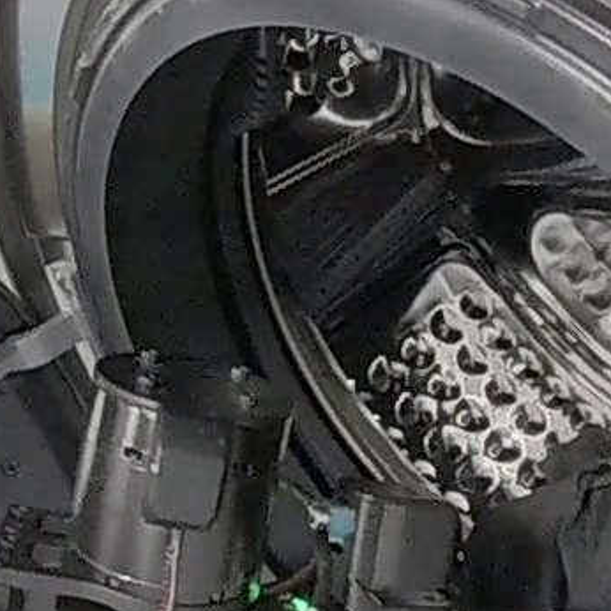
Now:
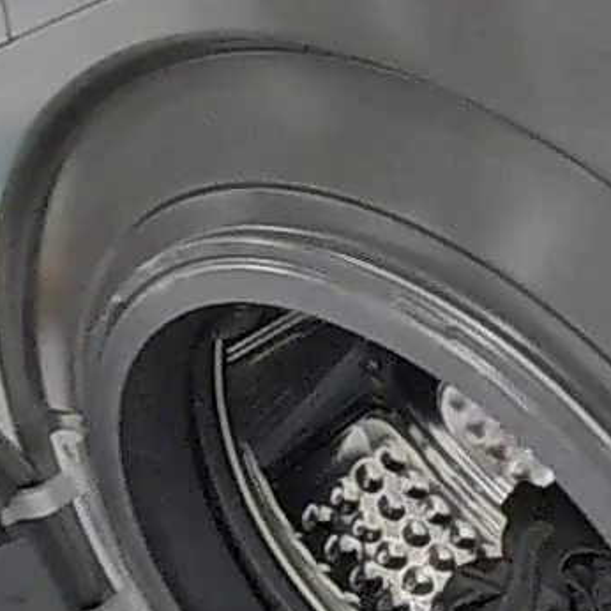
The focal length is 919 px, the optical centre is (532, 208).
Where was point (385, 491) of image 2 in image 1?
[466, 342]
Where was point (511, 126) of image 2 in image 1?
out of view
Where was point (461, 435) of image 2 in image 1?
[558, 280]
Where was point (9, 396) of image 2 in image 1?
out of view
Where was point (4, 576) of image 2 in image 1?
out of view
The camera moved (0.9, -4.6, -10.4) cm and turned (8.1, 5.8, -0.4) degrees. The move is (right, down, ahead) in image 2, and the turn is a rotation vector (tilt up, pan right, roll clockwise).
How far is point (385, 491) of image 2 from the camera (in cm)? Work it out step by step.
Match in image 1: (466, 342)
Lens distortion: too large to triangulate
Estimated depth ≈ 66.4 cm
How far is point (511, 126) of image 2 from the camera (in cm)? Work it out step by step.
Match in image 1: out of view, so can't triangulate
Estimated depth ≈ 22.8 cm
